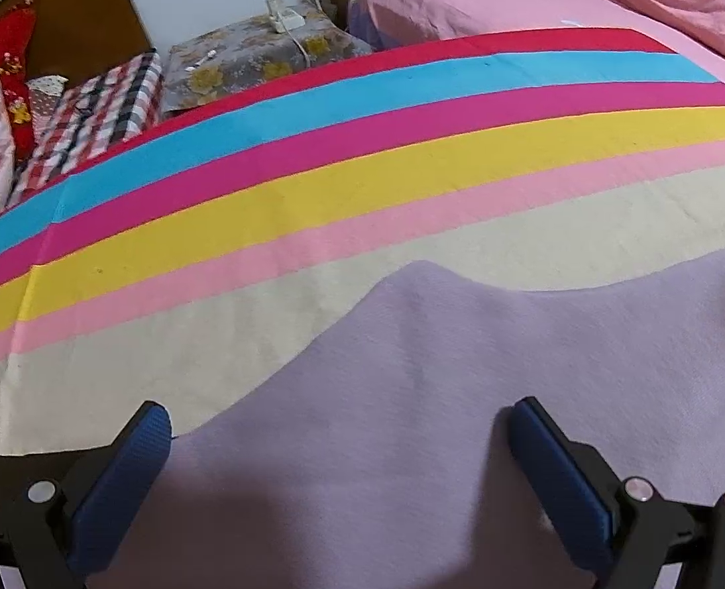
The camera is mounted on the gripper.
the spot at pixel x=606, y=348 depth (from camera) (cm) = 12.1
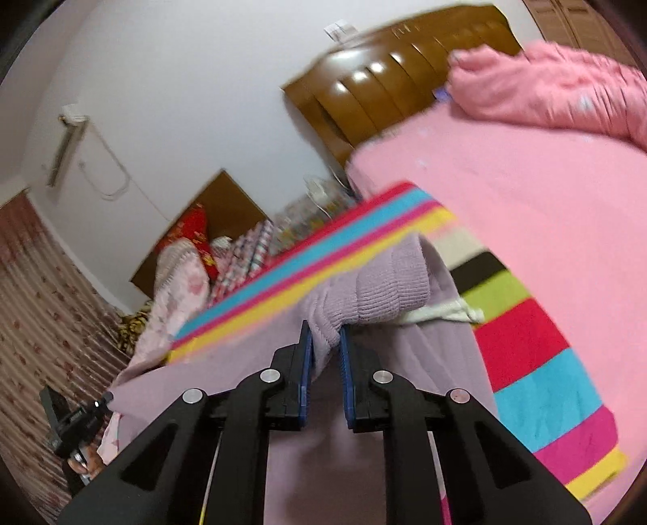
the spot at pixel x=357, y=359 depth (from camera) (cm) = 9.1
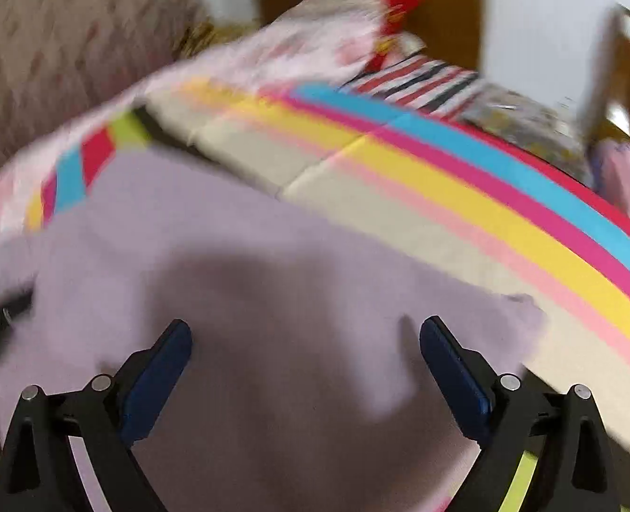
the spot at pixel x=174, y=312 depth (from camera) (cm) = 12.9
